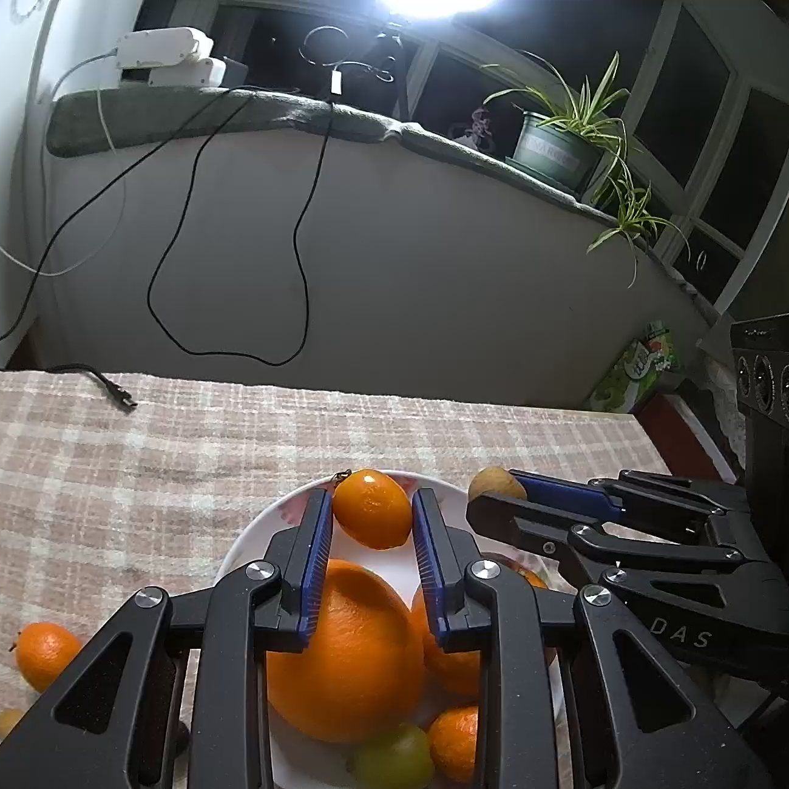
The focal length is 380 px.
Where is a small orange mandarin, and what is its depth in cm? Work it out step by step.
Pixel: (374, 508)
Opposite edges: (343, 480), (405, 542)
Size in pixels = √((405 - 343)² + (542 - 480)²) = 88 px
Real size ≈ 2.8 cm
Distance = focal length × real size / size in pixels = 380 × 2.8 / 88 = 12.1 cm
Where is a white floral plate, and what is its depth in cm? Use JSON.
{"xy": [258, 535], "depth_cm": 15.5}
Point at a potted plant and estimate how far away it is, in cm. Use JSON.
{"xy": [559, 149], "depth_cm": 44.1}
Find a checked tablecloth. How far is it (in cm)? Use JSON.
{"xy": [76, 474], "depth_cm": 16.5}
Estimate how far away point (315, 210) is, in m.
0.412
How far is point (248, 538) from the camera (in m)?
0.151
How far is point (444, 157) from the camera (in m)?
0.390
